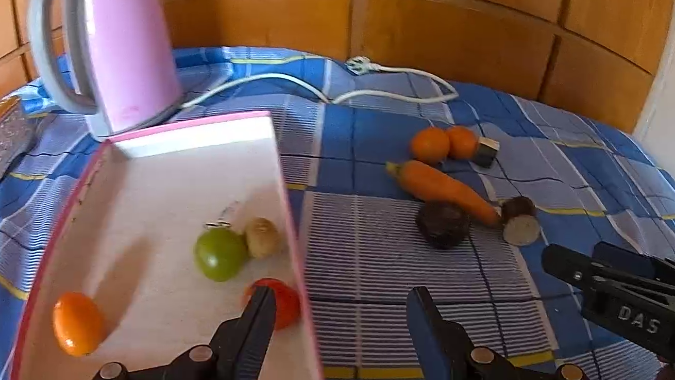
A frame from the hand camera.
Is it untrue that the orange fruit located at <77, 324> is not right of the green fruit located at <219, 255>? no
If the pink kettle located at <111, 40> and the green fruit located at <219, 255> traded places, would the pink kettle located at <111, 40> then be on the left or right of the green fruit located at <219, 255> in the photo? right
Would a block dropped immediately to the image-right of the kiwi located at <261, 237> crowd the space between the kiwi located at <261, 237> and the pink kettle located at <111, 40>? no
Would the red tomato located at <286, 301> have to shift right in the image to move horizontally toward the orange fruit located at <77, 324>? no
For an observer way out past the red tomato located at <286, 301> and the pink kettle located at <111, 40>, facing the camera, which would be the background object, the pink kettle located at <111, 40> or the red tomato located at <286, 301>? the red tomato
